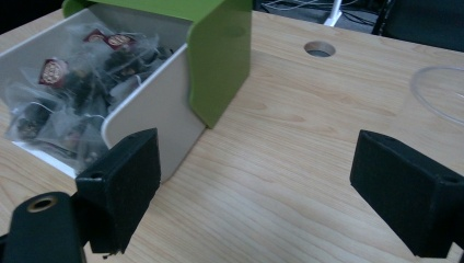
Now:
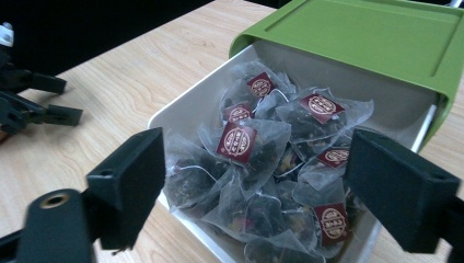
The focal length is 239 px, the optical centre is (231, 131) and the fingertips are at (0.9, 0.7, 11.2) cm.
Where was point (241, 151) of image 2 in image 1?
[56, 79]
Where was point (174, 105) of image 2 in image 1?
[9, 55]
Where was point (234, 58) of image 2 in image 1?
[70, 19]
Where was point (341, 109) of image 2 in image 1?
[133, 40]
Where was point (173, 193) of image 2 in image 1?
[22, 132]
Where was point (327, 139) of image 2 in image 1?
[133, 67]
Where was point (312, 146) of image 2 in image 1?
[125, 75]
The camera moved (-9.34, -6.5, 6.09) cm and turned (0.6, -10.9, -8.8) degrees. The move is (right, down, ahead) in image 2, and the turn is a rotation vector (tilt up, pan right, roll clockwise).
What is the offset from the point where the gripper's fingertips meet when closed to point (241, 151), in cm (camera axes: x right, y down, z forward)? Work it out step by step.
Same point in image 1: (56, 79)
Lens distortion: small
Corrected for the turn = (56, 79) rotated by (-0.6, 10.9, 8.8) degrees = (126, 67)
Shift in x = 126 - 241 = -115 px
Pixels from centre = 126 - 231 = -105 px
Depth = (focal length · move right - pixels from centre · move ahead) / shift = (239 · (-9.34) - (-105) · 6.09) / (-115) = (-2232.26 - (-639.45)) / (-115) = -1592.81 / (-115) = 13.9 cm
Right of the camera = (x - centre x) · depth / focal length = (241 - 231) · 13.9 / 239 = 0.6 cm
Down from the camera = (y - centre y) · depth / focal length = (151 - 131) · 13.9 / 239 = 1.2 cm
From the fingertips = (right, down, depth) - fingertips = (0.6, 1.2, 13.9) - (0.9, 0.7, 11.2) = (-0.3, 0.5, 2.7) cm
Between the fingers? no
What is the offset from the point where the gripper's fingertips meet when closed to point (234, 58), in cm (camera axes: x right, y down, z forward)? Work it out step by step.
Same point in image 1: (70, 19)
Lens distortion: small
Corrected for the turn = (70, 19) rotated by (-0.6, 10.9, 8.8) degrees = (146, 14)
Shift in x = 146 - 234 = -88 px
Pixels from centre = 146 - 231 = -85 px
Depth = (focal length · move right - pixels from centre · move ahead) / shift = (239 · (-9.34) - (-85) · 6.09) / (-88) = (-2232.26 - (-517.65)) / (-88) = -1714.61 / (-88) = 19.5 cm
Right of the camera = (x - centre x) · depth / focal length = (234 - 231) · 19.5 / 239 = 0.2 cm
Down from the camera = (y - centre y) · depth / focal length = (58 - 131) · 19.5 / 239 = -6.0 cm
From the fingertips = (right, down, depth) - fingertips = (0.2, -6.0, 19.5) - (0.9, 0.7, 11.2) = (-0.7, -6.7, 8.3) cm
Between the fingers? no
